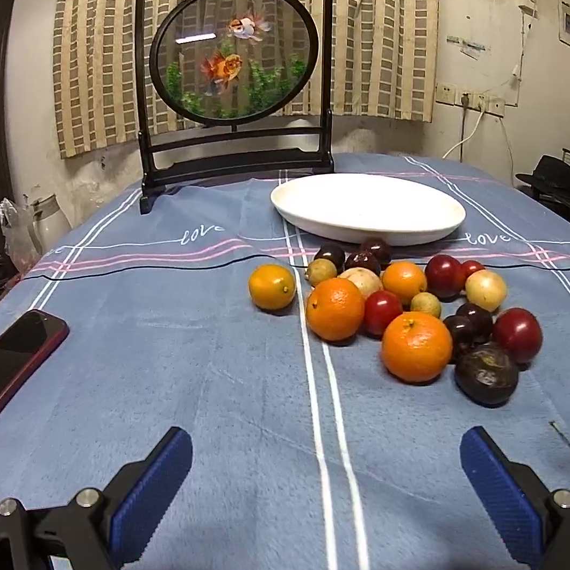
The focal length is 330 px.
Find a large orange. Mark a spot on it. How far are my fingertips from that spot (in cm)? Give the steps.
Where the fingertips would meet: at (324, 420), depth ~ 13.1 cm
Large orange: at (417, 347), depth ~ 19.1 cm
Ahead = object depth - fingertip depth = 19.1 - 13.1 = 6.0 cm
Right of the fingertips ~ 5.5 cm
Down from the fingertips ~ -2.7 cm
Distance = sqrt(ahead**2 + right**2 + down**2) = sqrt(6.0**2 + 5.5**2 + (-2.7)**2) = 8.6 cm
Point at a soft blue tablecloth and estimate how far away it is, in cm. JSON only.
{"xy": [218, 380], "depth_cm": 20.5}
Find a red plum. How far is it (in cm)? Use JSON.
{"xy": [517, 335], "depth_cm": 20.3}
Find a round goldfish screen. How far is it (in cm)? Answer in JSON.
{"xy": [234, 58], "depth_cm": 41.2}
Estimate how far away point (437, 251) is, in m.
0.354
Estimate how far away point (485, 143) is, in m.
1.139
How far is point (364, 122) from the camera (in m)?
1.079
